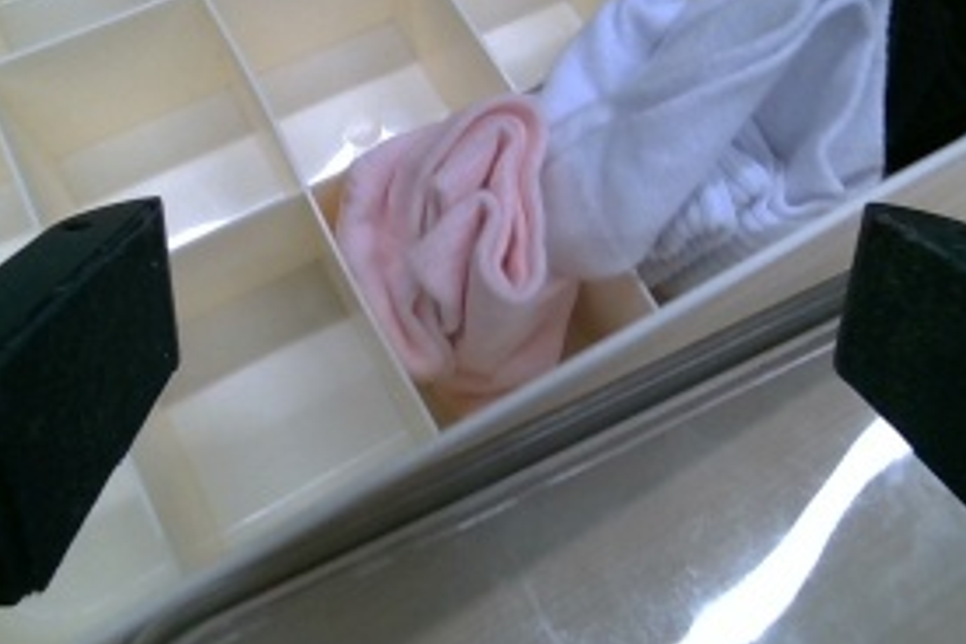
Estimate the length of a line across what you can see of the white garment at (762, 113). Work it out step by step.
True size ≈ 7.3 cm
Opposite edges: (548, 154), (885, 90)
Size in pixels = sqrt((885 - 548)^2 + (154 - 90)^2) = 343 px
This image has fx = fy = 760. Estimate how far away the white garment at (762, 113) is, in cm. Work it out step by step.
Distance = focal length * true size / size in pixels = 760 * 7.3 / 343 = 16.2 cm
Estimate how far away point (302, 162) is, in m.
0.23
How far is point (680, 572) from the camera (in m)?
0.20
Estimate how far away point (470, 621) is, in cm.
19.3
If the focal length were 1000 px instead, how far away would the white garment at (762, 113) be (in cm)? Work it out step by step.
Distance = focal length * true size / size in pixels = 1000 * 7.3 / 343 = 21.3 cm
